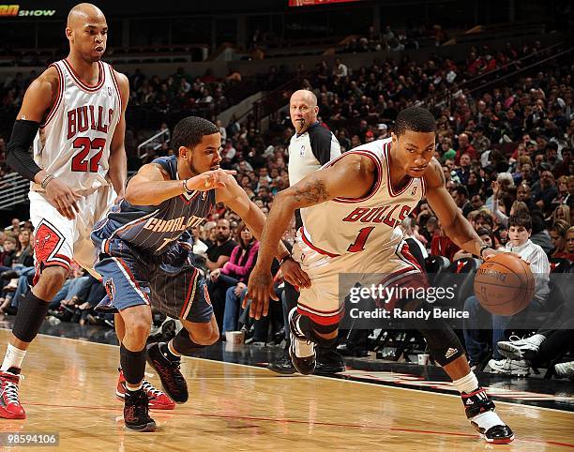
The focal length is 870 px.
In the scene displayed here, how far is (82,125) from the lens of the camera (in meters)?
4.79

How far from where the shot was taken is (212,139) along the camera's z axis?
171 inches

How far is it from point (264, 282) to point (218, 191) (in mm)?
728

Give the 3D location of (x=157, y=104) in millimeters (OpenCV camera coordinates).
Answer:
(-3483, -3257, 23203)

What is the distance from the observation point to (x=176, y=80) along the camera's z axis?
973 inches

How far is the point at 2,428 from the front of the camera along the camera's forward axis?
13.4 ft

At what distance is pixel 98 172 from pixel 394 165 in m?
1.74

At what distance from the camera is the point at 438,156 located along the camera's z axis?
1334 centimetres

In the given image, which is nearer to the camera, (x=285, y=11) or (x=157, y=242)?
(x=157, y=242)

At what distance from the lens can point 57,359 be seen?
296 inches

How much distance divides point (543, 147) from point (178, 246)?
8063 mm

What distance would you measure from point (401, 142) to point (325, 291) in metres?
1.14

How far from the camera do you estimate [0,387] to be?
447cm

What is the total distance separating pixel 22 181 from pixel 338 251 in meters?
15.8

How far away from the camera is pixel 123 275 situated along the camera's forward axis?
14.2 ft

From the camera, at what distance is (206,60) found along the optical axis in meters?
26.4

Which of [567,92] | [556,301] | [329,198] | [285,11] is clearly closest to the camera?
[329,198]

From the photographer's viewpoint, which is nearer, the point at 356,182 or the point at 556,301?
the point at 356,182

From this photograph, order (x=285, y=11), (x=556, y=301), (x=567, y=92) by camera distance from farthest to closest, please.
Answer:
(x=285, y=11) → (x=567, y=92) → (x=556, y=301)

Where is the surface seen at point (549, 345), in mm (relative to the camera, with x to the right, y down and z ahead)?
(2020, 921, 6668)

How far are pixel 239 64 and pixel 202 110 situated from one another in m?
3.72

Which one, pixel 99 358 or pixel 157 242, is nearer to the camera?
pixel 157 242

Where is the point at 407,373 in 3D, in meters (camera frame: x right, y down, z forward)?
(0.96, 1.18, 6.91)
